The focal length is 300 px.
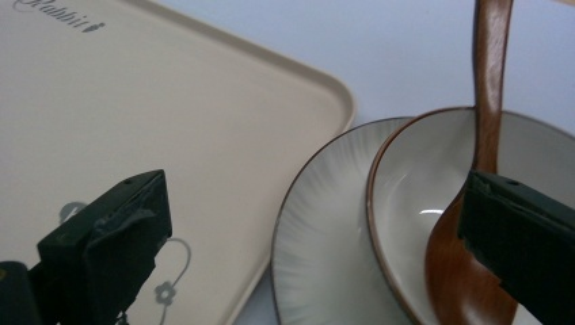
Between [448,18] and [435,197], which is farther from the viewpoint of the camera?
[448,18]

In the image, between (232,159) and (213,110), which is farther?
(213,110)

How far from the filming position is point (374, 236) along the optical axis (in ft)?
0.345

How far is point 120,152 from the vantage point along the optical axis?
0.205 metres

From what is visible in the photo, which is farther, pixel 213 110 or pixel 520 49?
pixel 520 49

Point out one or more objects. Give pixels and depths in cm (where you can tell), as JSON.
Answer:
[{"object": "wooden spoon", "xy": [475, 270]}, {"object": "bowl", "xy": [434, 183], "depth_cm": 16.0}, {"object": "plate", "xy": [319, 249], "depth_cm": 16.7}]

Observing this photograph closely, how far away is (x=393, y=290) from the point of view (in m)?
0.096

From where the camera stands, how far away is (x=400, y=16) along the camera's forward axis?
0.292 meters

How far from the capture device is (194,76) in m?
0.242

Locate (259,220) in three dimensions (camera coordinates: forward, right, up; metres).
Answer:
(0.183, -0.017, -0.036)

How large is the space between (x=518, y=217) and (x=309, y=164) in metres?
0.109

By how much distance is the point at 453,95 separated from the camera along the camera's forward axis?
0.243 metres

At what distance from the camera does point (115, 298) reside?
63 mm

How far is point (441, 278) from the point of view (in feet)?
0.439

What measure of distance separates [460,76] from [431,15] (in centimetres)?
8.5

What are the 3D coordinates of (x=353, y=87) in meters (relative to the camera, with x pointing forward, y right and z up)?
(0.244, 0.055, 0.062)

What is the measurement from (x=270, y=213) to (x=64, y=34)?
25.6 centimetres

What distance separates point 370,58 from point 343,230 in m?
0.163
